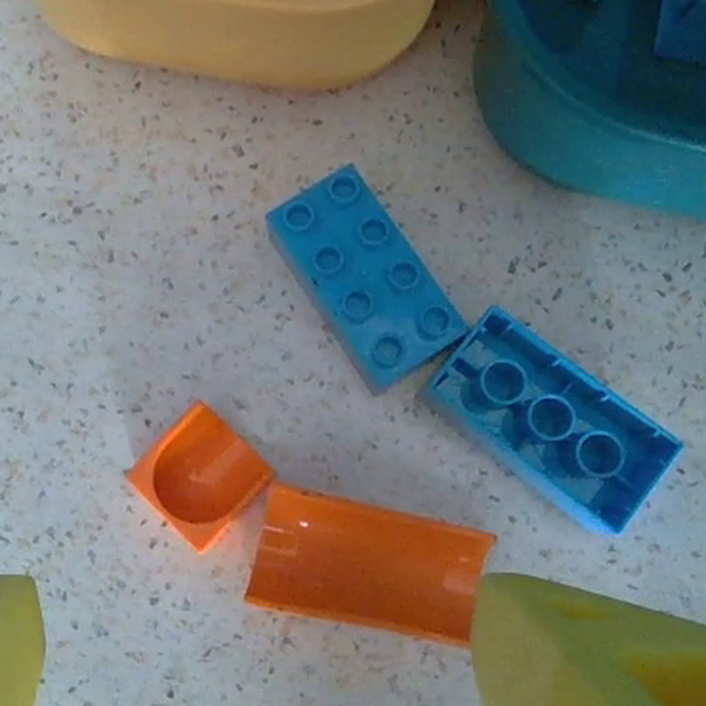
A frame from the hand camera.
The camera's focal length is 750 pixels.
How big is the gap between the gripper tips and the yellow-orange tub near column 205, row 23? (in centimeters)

about 17.3 centimeters

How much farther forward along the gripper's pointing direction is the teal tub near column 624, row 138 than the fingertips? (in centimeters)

about 11.7 centimeters

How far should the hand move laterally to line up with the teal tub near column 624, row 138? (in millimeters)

91 millimeters to the right

